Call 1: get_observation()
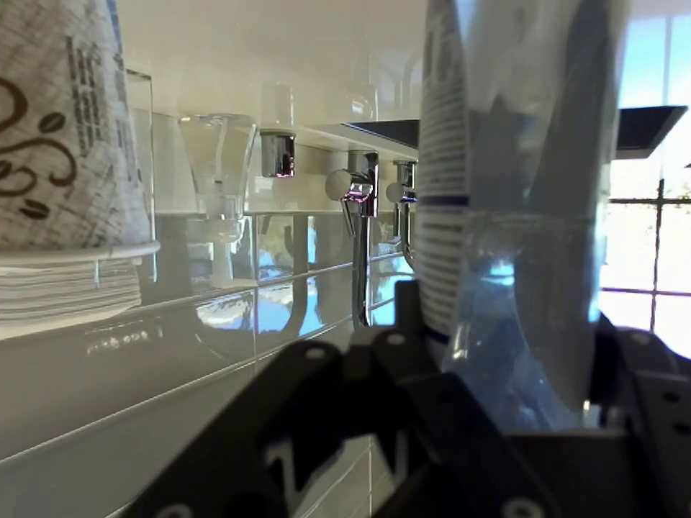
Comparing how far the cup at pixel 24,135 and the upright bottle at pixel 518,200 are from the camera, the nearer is the upright bottle.
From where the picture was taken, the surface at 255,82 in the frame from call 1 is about 41.6 cm away.
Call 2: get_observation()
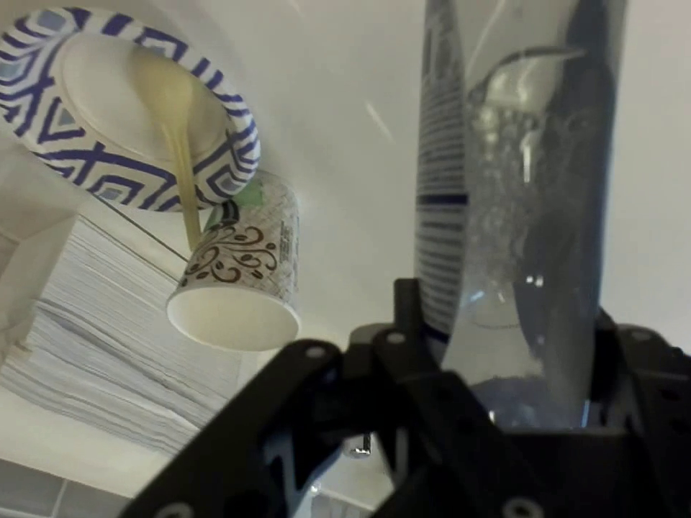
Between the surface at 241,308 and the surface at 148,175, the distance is 12.9 cm.
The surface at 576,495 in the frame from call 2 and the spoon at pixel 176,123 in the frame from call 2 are 34.1 cm apart.
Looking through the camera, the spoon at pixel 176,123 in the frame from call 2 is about 35.9 cm away.
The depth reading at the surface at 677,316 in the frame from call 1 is 437.1 cm.
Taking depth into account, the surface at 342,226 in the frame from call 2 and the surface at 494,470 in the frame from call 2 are 38.1 cm apart.
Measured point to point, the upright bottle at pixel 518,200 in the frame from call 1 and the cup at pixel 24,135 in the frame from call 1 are 14.9 cm apart.
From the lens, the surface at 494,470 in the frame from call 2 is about 7.4 cm away.
